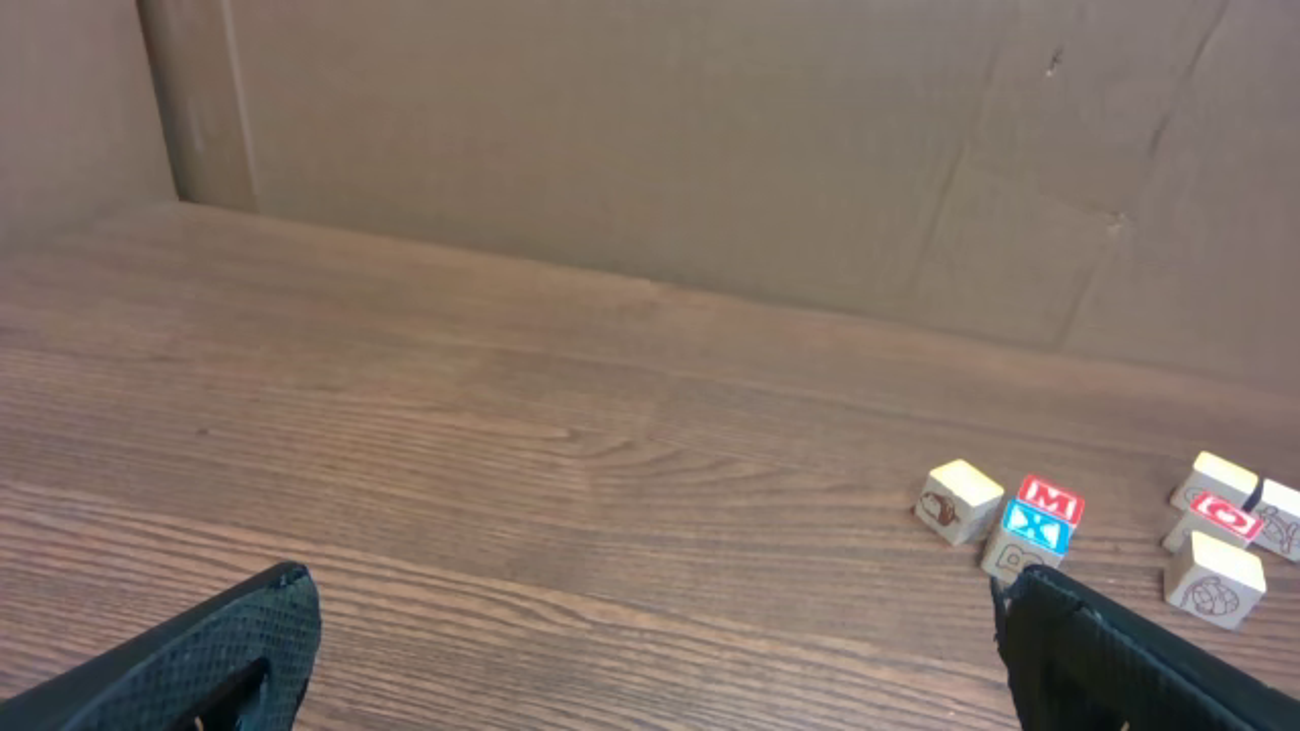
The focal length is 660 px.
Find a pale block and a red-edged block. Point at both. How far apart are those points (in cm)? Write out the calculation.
Pale block: at (1215, 587), depth ≈ 32.4 cm
Red-edged block: at (1045, 496), depth ≈ 35.4 cm
Offset across the image ≈ 7.8 cm
Depth offset = 35.4 − 32.4 = 3.0 cm
Distance = √(offset across the image² + depth offset²) = √(7.8² + 3.0²) = 8.4 cm
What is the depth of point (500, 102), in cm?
57.8
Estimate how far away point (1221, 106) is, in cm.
49.9
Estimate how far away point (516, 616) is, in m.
0.28
